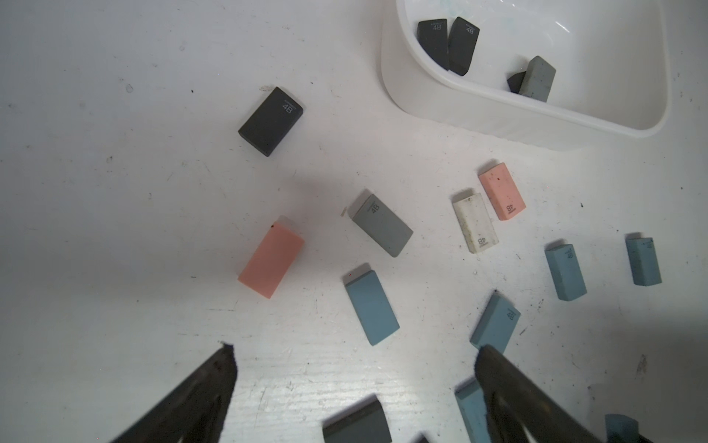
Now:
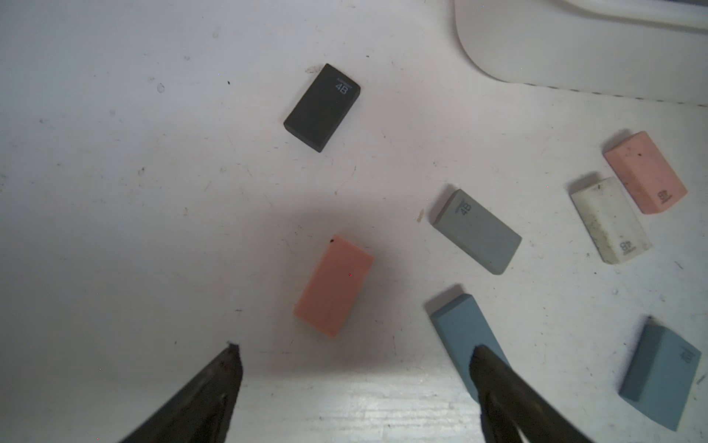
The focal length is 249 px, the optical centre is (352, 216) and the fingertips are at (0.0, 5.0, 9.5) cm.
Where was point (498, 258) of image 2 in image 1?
[395, 246]
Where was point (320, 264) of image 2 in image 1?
[262, 244]
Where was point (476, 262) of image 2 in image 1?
[381, 248]
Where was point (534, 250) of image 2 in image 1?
[423, 241]
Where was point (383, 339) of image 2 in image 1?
[308, 301]
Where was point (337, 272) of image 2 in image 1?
[275, 250]
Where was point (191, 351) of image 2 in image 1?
[152, 308]
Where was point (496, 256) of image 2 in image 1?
[394, 243]
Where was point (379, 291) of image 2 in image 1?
[307, 266]
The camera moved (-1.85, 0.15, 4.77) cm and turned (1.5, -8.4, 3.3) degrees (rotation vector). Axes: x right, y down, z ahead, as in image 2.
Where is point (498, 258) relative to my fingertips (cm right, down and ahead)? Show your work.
Match in image 1: (395, 246)
Lens distortion: small
Without the rotation = (395, 246) rotated by (-1.5, 8.4, -3.3) degrees = (436, 250)
Shift in x = 436 - 498 = -62 px
Pixels from centre = 436 - 352 = 84 px
Depth = (focal length * move right - pixels from centre * move ahead) / shift = (249 * (-1.85) - 84 * 4.77) / (-62) = (-460.65 - 400.68) / (-62) = -861.33 / (-62) = 13.9 cm
Right of the camera ≈ 8.2 cm
Down from the camera ≈ 2.2 cm
From the fingertips = (right, down, depth) - fingertips = (8.2, 2.2, 13.9) - (0.0, 5.0, 9.5) = (8.2, -2.8, 4.4) cm
Between the fingers? no
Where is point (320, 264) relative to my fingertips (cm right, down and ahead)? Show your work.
Match in image 1: (262, 244)
Lens distortion: small
Without the rotation = (262, 244) rotated by (-1.5, 8.4, -3.3) degrees = (303, 253)
Shift in x = 303 - 320 = -17 px
Pixels from centre = 303 - 352 = -49 px
Depth = (focal length * move right - pixels from centre * move ahead) / shift = (249 * (-1.85) - (-49) * 4.77) / (-17) = (-460.65 - (-233.73)) / (-17) = -226.92 / (-17) = 13.3 cm
Right of the camera ≈ -1.7 cm
Down from the camera ≈ 2.4 cm
From the fingertips = (right, down, depth) - fingertips = (-1.7, 2.4, 13.3) - (0.0, 5.0, 9.5) = (-1.7, -2.6, 3.8) cm
Between the fingers? no
